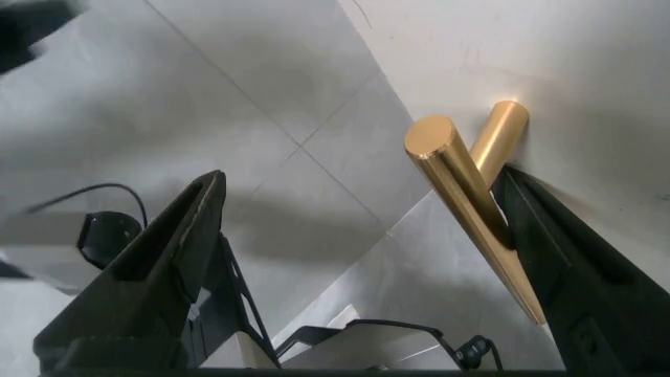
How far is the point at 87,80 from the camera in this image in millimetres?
474

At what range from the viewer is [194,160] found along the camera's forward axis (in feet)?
1.990

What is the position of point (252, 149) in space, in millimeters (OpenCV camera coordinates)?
(-149, -72, 631)

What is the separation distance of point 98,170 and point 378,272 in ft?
2.136

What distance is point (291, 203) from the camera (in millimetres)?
746

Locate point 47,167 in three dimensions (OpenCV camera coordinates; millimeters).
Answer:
(-446, -33, 528)

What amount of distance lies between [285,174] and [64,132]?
1.185 feet

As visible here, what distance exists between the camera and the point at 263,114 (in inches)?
23.46

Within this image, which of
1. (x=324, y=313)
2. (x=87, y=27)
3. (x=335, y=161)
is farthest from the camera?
(x=324, y=313)

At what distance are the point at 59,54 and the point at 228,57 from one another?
21.6 cm

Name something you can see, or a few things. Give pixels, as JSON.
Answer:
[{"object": "handle", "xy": [472, 209]}]

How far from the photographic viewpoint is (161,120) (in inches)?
21.41

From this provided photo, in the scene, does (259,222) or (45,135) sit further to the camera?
(259,222)

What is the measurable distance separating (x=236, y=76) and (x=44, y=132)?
28.9 cm

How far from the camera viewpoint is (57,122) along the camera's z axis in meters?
0.494

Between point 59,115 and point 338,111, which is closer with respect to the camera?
point 59,115

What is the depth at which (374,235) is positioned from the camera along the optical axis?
90.8 cm

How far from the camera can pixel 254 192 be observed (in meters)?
0.694
